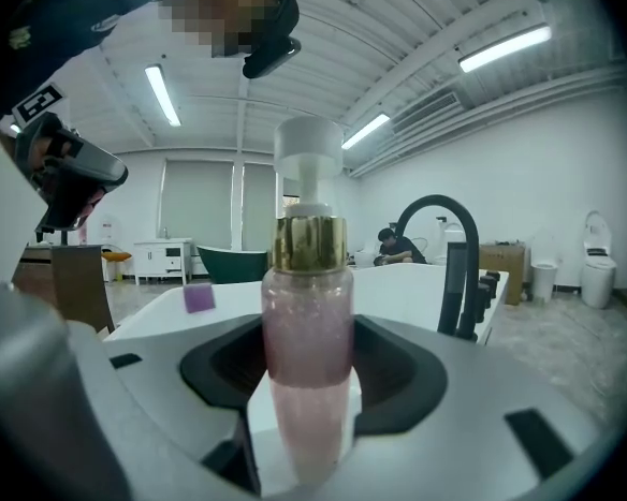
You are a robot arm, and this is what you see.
Prompt: What depth would a depth sensor at the camera report for point (435, 236)? Round it. Spell it out.
Response: two hundred seventy-one centimetres

Prompt: What depth would a depth sensor at the camera report for point (265, 267)? Round it. Spell it out.
Response: three hundred four centimetres

Prompt: What depth would a depth sensor at the camera report for point (390, 300)? Round it. Spell it out.
Response: one hundred six centimetres

Prompt: What depth would a depth sensor at the camera report for point (162, 229)? Round it. Spell it out.
Response: two hundred sixty-five centimetres

